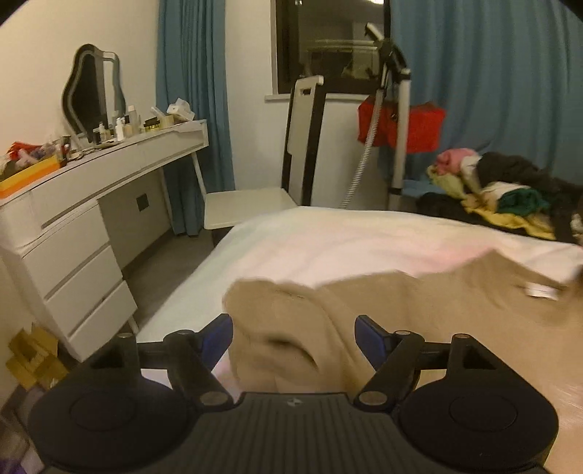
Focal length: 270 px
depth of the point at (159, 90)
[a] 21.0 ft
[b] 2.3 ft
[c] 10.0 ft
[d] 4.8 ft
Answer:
d
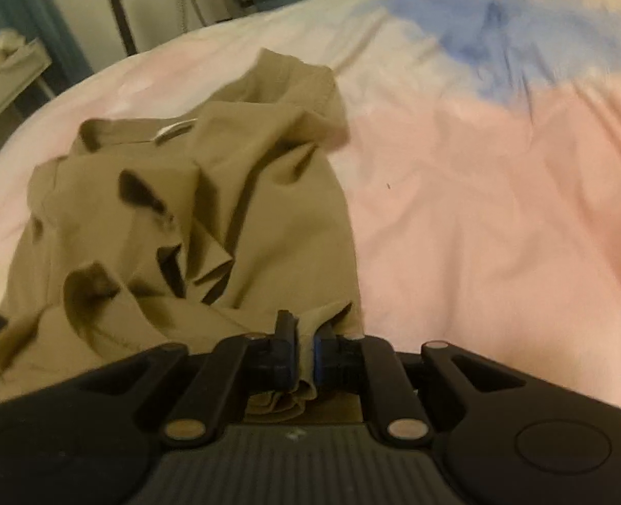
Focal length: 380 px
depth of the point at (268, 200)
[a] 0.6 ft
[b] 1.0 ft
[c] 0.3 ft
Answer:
a
